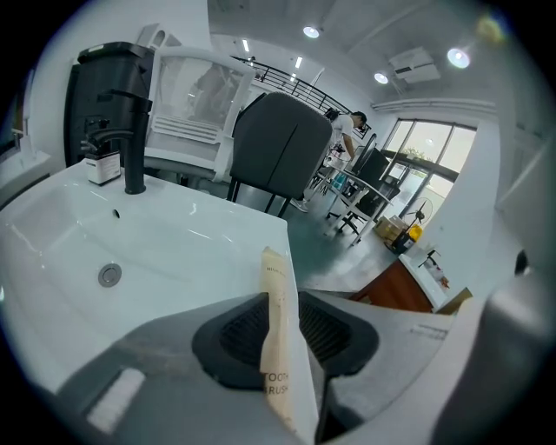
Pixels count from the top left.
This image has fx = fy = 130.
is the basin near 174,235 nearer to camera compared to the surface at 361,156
yes
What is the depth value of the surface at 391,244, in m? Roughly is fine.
2.48 meters
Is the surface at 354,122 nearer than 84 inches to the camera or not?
yes
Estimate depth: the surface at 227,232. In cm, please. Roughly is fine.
22 centimeters
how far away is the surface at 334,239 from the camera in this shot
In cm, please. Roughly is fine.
149 centimeters
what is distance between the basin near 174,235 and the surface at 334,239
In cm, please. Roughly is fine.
156 centimeters
